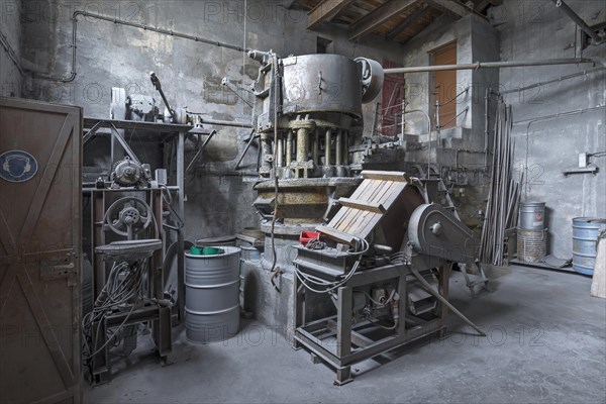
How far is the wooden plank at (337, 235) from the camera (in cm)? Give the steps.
Edges: (315, 228), (352, 241)
Actual size ≈ 31.1 cm
Size in pixels = √((352 - 315)² + (241 - 228)²) = 39 px
Focal length ≈ 330 px
Depth = focal length · actual size / size in pixels = 330 · 31.1 / 39 = 263.2 cm
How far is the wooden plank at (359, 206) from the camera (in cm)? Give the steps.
Edges: (338, 200), (386, 210)
Actual size ≈ 40.5 cm
Size in pixels = √((386 - 338)² + (210 - 200)²) = 49 px
Depth = focal length · actual size / size in pixels = 330 · 40.5 / 49 = 272.8 cm
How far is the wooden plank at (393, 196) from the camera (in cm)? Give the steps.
Edges: (402, 182), (384, 209)
Actual size ≈ 26.4 cm
Size in pixels = √((402 - 384)² + (209 - 182)²) = 32 px
Depth = focal length · actual size / size in pixels = 330 · 26.4 / 32 = 272.2 cm
